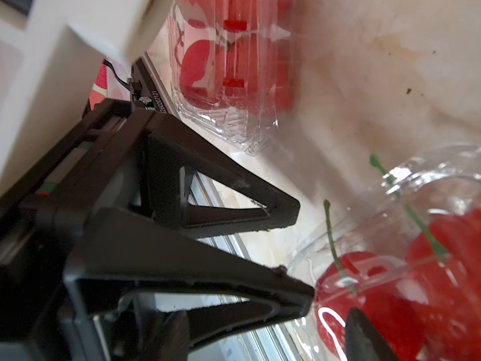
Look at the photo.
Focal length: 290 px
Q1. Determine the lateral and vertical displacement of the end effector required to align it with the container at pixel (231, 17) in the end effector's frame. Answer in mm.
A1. left by 15 mm / up by 84 mm

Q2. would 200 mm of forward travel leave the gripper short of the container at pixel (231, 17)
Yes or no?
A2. no

